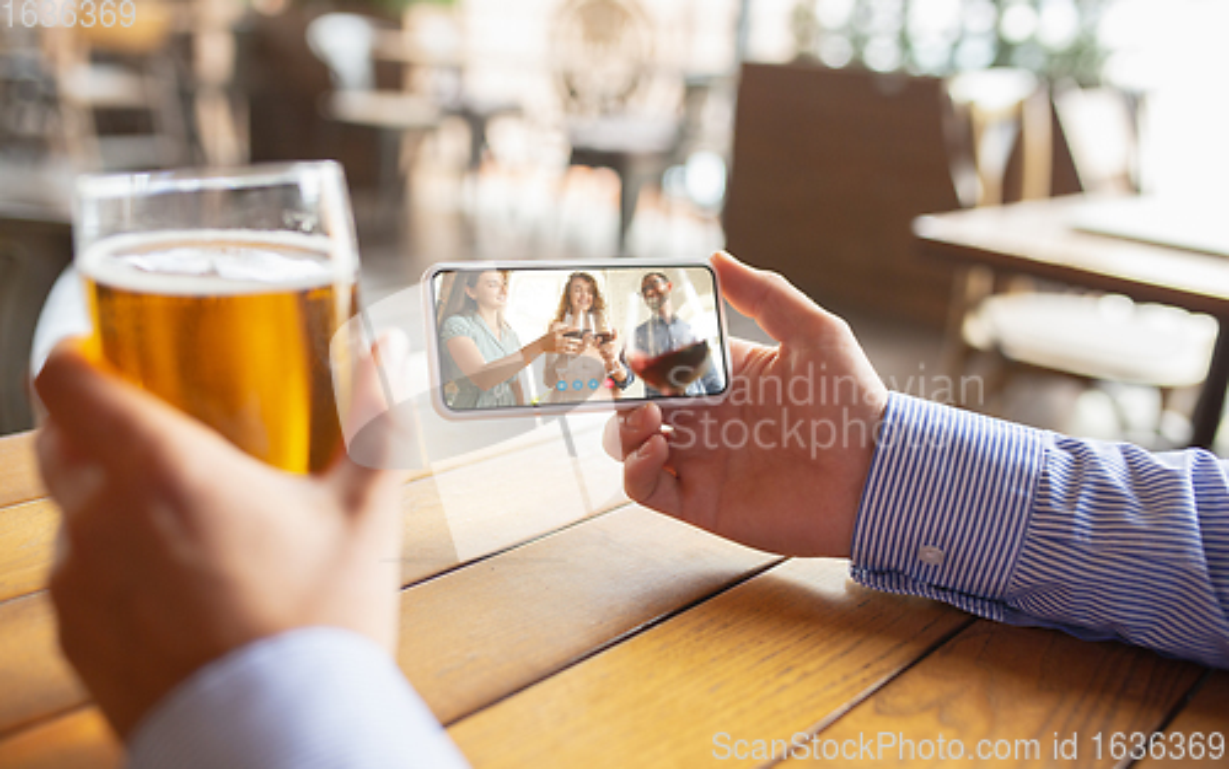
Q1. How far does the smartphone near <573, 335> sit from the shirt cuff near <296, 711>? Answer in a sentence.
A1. The 3D distance between the shirt cuff near <296, 711> and the smartphone near <573, 335> comes to 0.28 m.

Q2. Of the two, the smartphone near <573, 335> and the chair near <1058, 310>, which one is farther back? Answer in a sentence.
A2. From the camera's viewpoint, the farther of the smartphone near <573, 335> and the chair near <1058, 310> is the chair.

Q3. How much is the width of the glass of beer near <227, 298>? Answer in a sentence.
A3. The width across the glass of beer near <227, 298> works out to 0.10 m.

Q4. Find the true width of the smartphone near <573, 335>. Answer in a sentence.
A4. From the image, the width of the smartphone near <573, 335> is estimated at 0.07 m.

